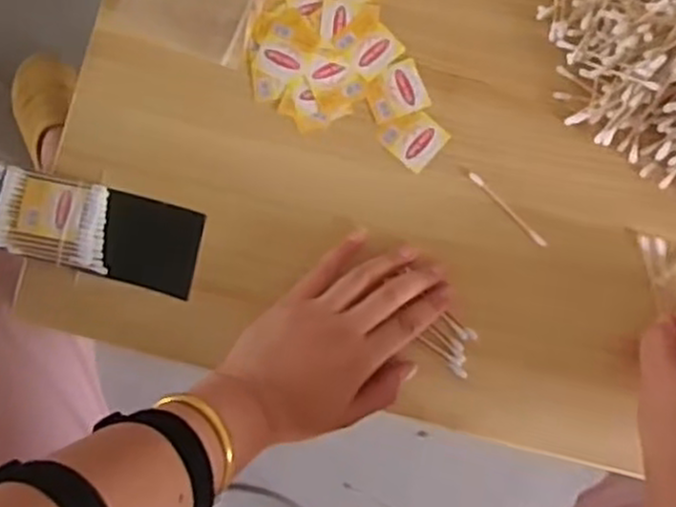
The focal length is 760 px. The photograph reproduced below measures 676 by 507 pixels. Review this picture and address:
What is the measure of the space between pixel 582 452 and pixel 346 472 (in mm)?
554

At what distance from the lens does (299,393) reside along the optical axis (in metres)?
0.50

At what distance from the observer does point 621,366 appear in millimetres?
539

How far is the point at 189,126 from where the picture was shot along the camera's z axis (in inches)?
21.48

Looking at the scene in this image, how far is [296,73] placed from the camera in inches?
21.71

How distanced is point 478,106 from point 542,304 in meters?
0.15

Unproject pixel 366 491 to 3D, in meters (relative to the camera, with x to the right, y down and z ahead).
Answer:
(0.032, 0.308, 1.043)

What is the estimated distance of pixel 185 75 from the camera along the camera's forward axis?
54.7cm

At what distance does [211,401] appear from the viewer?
0.49 metres

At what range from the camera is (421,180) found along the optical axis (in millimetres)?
555

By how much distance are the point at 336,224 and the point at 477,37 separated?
0.17 meters

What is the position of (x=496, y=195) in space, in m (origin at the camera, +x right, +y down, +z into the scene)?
(0.112, -0.043, 0.556)

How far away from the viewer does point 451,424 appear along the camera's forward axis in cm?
54.4

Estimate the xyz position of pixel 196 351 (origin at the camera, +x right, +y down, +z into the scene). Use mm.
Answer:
(-104, 70, 552)

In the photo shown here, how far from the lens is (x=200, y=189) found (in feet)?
1.79

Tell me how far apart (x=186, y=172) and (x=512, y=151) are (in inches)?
9.28
